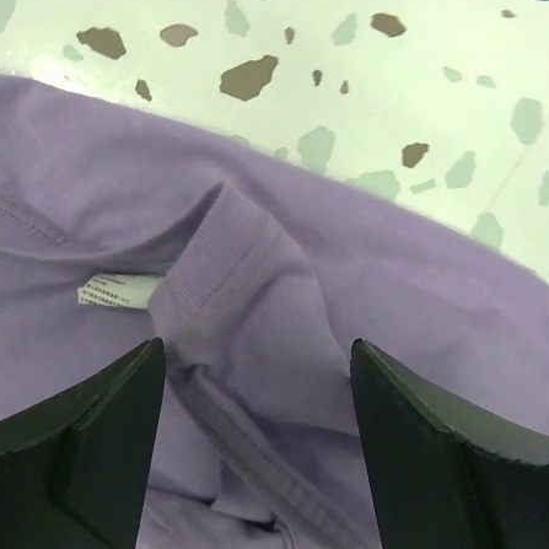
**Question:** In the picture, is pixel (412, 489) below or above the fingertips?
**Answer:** Below.

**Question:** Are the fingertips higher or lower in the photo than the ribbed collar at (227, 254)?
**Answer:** Lower.

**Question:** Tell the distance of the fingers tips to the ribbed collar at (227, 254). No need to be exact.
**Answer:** About 3 centimetres.

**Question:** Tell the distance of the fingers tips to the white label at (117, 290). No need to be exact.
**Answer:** About 6 centimetres.

